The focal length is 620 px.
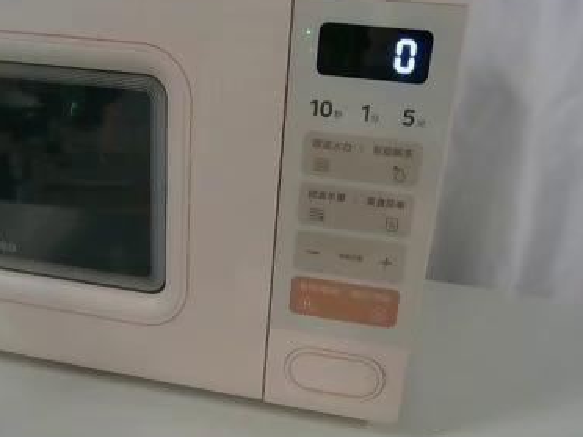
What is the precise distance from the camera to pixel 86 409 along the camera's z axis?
36.2 centimetres

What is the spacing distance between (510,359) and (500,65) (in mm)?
287

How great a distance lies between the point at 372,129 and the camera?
30.4 centimetres

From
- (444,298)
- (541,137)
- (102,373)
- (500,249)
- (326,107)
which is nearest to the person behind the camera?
(326,107)

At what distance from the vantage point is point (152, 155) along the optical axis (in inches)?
13.11

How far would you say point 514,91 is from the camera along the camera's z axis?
60.5 cm

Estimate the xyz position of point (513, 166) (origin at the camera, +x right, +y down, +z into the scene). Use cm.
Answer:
(22.1, -5.1, 62.7)

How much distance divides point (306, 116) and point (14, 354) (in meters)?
0.261

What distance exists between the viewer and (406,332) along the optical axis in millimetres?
335

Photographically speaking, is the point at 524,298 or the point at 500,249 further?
the point at 500,249

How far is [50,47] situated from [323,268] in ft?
0.599

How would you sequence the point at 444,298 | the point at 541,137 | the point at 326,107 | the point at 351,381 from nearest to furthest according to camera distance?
the point at 326,107
the point at 351,381
the point at 444,298
the point at 541,137

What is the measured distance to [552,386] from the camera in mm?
438

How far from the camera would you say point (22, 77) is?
331 millimetres

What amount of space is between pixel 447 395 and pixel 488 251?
0.276m

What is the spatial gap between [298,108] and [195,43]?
0.060 meters

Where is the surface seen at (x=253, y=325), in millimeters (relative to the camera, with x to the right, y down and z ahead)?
(-22, 61, 349)

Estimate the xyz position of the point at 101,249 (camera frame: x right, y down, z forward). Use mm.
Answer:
(-112, 18, 358)

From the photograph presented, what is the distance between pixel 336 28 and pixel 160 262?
0.524ft

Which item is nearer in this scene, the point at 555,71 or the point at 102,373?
the point at 102,373

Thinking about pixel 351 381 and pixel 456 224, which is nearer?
pixel 351 381

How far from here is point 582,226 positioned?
63.1cm

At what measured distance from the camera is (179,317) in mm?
356
